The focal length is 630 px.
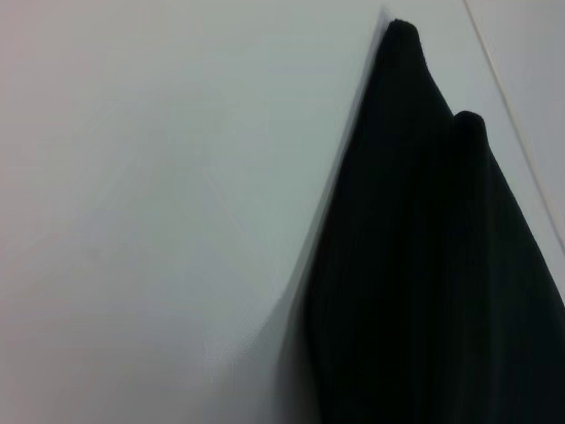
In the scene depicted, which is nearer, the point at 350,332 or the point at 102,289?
the point at 102,289

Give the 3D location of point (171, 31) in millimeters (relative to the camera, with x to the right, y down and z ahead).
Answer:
(-30, -48, 169)

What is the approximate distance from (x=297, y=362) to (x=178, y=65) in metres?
0.100

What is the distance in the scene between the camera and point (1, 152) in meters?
0.126

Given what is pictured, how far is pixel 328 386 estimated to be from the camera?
212mm

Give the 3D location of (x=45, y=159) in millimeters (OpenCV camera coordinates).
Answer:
(-51, -11, 134)

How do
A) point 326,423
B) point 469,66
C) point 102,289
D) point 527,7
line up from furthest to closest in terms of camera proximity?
point 527,7 → point 469,66 → point 326,423 → point 102,289

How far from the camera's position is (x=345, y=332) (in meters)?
0.224

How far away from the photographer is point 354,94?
9.82 inches

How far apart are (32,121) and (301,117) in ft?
0.340

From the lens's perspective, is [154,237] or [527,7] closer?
[154,237]

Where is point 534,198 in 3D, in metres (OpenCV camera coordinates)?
(0.173, -0.010, 0.442)

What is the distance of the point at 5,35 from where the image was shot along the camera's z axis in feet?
0.427

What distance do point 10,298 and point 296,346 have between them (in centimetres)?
10.1

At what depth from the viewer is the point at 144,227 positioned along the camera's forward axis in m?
0.155

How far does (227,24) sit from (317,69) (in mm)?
50

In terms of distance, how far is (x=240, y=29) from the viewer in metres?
0.193

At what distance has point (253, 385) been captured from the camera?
0.183 meters

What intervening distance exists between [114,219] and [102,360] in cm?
3.3

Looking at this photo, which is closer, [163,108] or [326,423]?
[163,108]

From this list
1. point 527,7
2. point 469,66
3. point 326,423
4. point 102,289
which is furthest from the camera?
point 527,7

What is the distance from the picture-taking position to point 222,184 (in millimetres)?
180

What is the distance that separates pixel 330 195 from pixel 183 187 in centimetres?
7.6
